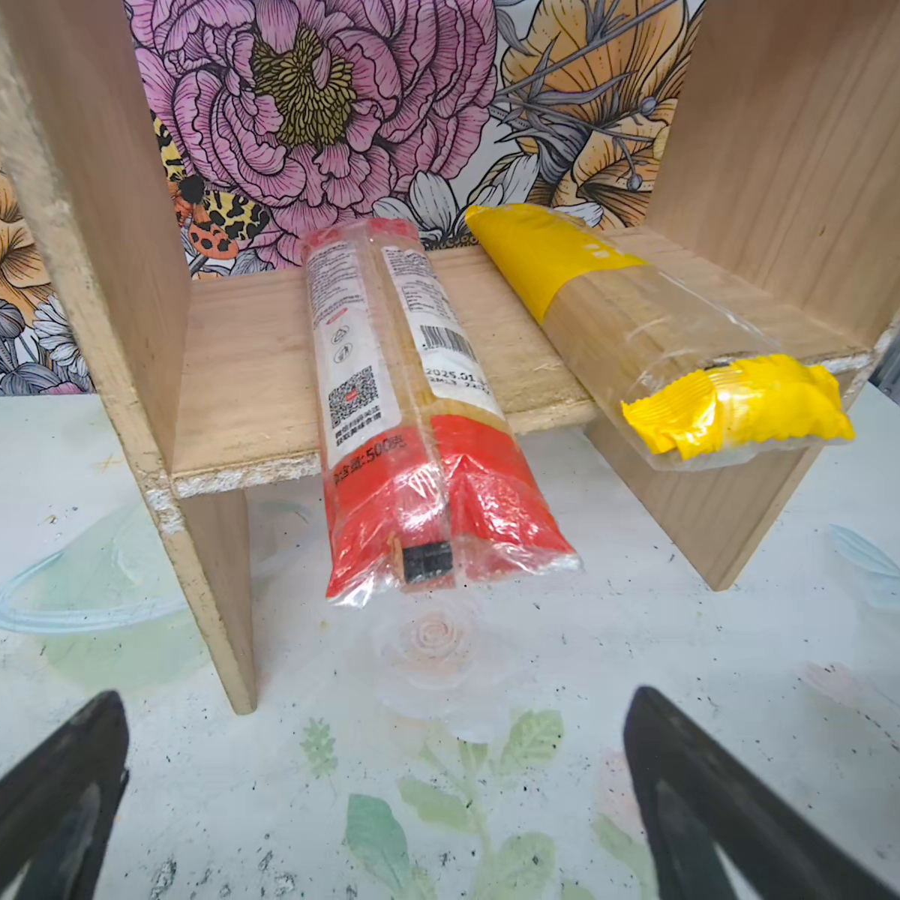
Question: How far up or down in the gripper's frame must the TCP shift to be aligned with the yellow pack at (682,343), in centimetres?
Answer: up: 2.3 centimetres

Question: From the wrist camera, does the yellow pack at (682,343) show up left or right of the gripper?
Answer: right

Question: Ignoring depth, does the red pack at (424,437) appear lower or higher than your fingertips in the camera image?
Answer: higher

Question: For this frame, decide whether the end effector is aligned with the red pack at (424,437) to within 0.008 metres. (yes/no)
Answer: no

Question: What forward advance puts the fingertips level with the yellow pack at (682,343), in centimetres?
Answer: 14.8 centimetres

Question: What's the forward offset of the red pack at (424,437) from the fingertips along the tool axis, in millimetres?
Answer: 94 millimetres

